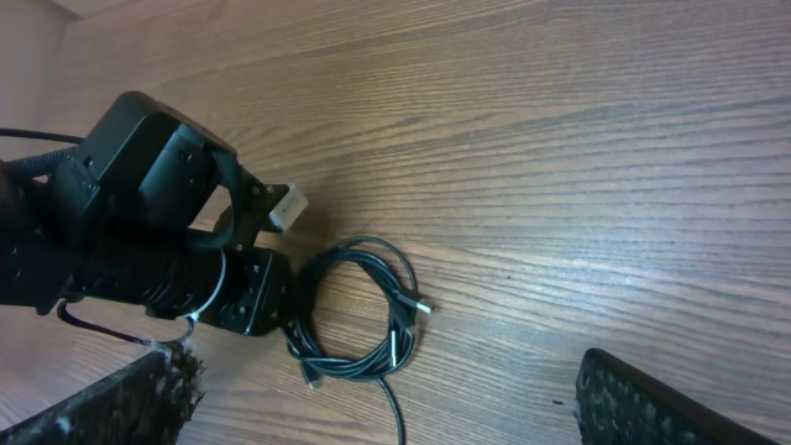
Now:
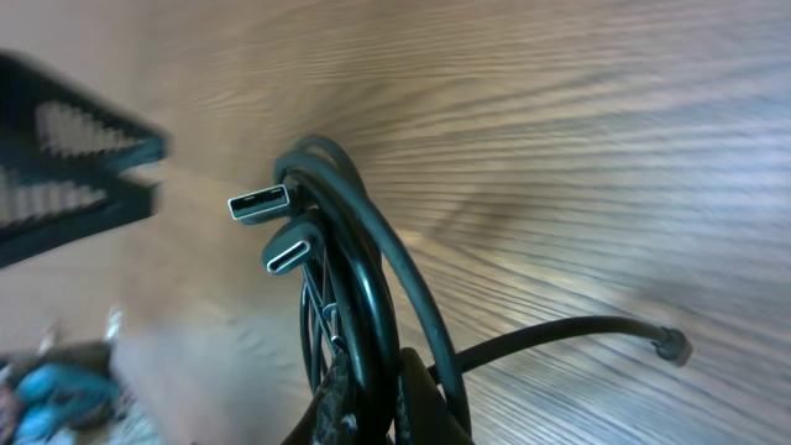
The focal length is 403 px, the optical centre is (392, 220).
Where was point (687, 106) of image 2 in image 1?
[457, 135]
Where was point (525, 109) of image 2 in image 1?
[373, 140]
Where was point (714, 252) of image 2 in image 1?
[474, 214]
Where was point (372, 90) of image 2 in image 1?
[270, 131]
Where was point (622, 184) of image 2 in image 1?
[428, 181]
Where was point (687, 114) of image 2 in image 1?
[457, 139]
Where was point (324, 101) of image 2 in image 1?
[231, 140]
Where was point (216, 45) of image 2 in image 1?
hidden
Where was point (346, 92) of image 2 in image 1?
[250, 133]
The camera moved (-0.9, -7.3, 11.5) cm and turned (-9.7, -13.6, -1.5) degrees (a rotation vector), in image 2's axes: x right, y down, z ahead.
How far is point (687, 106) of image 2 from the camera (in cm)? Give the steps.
Match in image 1: (457, 135)
Lens distortion: small
Corrected for the turn = (457, 135) rotated by (9.7, 13.6, 1.5) degrees = (572, 54)
Parallax in x = 572 - 687 = -115 px
Pixels from centre = 572 - 392 = 180 px
Depth = (focal length * move right - pixels from centre * move ahead) / parallax = (403 * (-0.9) - 180 * 11.5) / (-115) = (-362.7 - 2070) / (-115) = -2432.7 / (-115) = 21.2 cm
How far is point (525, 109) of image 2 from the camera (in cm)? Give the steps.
Match in image 1: (373, 140)
Lens distortion: small
Corrected for the turn = (373, 140) rotated by (9.7, 13.6, 1.5) degrees = (475, 64)
Parallax in x = 475 - 525 = -50 px
Pixels from centre = 475 - 392 = 83 px
Depth = (focal length * move right - pixels from centre * move ahead) / parallax = (403 * (-0.9) - 83 * 11.5) / (-50) = (-362.7 - 954.5) / (-50) = -1317.2 / (-50) = 26.3 cm
